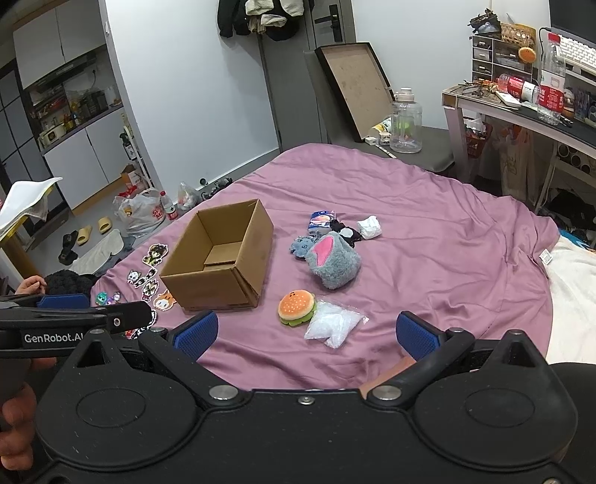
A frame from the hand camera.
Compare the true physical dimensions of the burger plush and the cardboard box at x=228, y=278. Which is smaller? The burger plush.
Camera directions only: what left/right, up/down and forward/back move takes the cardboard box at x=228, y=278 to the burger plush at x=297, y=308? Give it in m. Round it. 0.10 metres to the right / 0.04 metres down / 0.00 metres forward.
